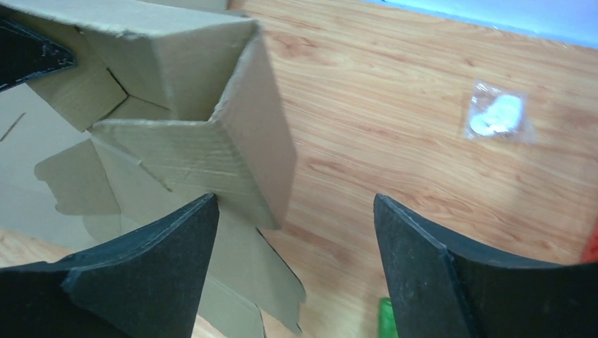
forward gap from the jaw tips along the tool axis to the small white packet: 0.215 metres
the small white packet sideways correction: right 0.266 metres
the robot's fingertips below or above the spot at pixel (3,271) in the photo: above
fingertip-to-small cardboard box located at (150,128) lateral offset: left 0.055 metres
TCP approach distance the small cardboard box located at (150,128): 0.011 metres
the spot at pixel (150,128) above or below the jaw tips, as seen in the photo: above
